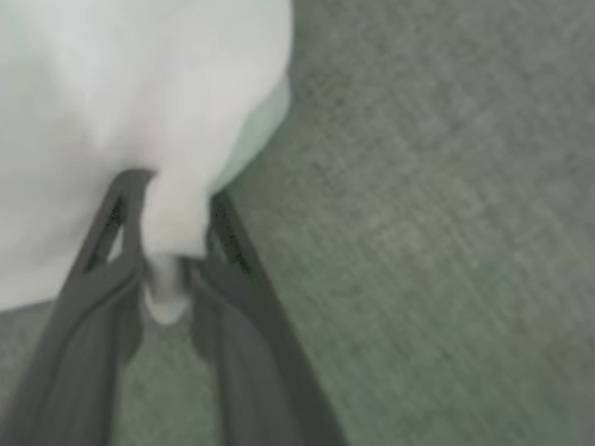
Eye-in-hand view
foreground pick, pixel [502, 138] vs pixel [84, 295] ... pixel [84, 295]
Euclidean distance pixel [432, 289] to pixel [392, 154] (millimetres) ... 24
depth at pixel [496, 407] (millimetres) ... 113
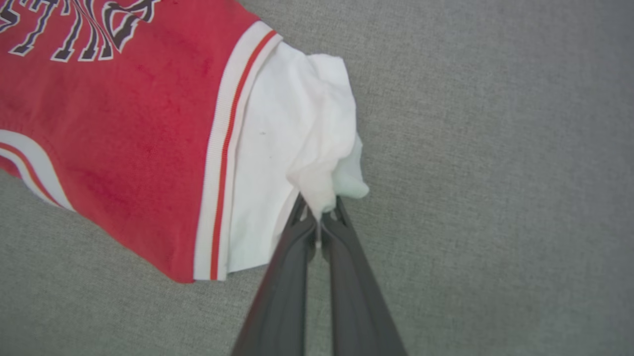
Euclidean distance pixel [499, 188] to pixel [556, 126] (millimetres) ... 69
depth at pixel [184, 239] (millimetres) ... 136
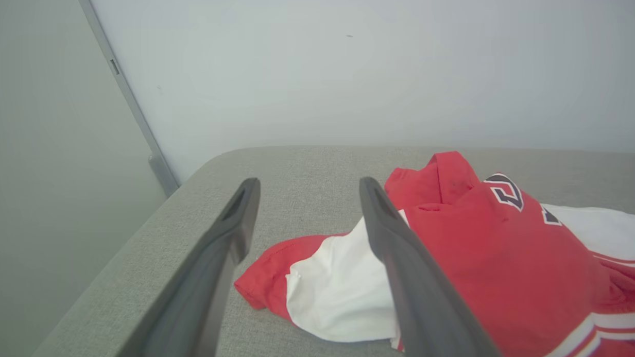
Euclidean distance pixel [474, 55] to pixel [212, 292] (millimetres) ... 614
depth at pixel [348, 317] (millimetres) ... 201
